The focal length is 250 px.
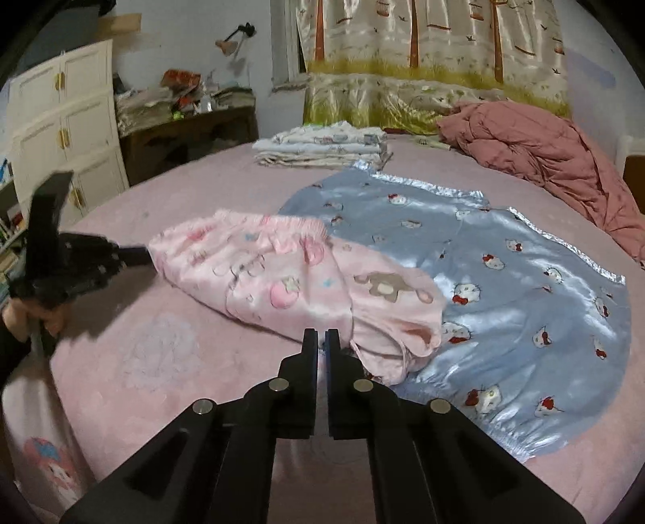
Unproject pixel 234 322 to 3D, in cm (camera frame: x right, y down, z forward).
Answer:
(-7.0, 4.0, 18.6)

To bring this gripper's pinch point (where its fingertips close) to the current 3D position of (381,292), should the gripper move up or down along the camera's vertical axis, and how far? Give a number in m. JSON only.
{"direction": "up", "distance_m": 0.022}

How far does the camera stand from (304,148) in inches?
22.14

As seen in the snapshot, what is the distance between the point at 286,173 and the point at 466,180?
1.446ft

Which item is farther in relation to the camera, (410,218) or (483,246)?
(410,218)

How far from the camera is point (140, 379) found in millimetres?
136

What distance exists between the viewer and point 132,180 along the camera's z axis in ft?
3.294

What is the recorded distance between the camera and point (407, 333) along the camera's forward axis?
0.137 meters

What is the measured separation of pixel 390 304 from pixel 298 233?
9.9cm

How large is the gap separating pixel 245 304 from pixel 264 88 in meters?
1.749

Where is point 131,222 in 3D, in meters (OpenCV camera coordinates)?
(-0.377, -0.097, 0.376)

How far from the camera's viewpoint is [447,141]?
0.855 meters

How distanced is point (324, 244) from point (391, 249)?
0.092 metres

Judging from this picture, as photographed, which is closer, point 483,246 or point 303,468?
point 303,468

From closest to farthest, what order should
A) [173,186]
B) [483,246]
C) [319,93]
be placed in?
[483,246] < [173,186] < [319,93]

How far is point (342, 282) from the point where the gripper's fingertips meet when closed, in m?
0.052

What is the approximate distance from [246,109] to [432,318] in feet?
5.745

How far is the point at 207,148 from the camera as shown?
4.317 feet

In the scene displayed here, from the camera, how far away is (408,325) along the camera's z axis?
0.459 feet

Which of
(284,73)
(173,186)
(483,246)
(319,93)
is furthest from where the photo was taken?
(284,73)

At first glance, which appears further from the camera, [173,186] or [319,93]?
[319,93]

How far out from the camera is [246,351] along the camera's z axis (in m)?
0.164

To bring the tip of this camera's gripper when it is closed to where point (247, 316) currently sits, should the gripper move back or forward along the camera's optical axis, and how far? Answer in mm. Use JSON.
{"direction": "forward", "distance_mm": 40}

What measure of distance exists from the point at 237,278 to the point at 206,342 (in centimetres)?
5.6

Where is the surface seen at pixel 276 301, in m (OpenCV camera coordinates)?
(-0.030, 0.019, 0.159)

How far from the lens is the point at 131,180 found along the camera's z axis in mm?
998

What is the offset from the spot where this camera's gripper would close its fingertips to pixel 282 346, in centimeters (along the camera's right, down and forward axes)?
(-2.9, 1.6, 3.9)
